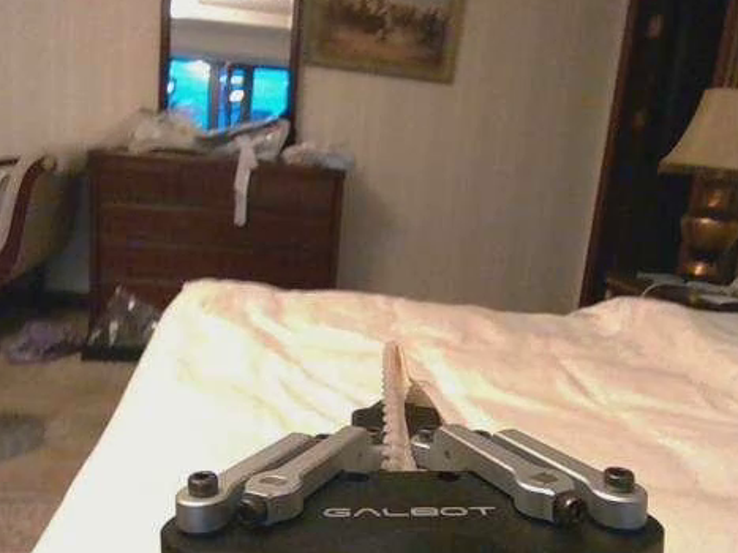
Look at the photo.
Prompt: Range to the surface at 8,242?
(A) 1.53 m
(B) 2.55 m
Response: B

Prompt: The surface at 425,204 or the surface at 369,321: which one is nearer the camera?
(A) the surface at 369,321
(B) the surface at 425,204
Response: A

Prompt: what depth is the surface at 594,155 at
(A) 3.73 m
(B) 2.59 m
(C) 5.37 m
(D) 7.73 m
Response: A

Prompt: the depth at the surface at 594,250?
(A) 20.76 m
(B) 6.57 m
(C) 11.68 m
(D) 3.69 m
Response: D

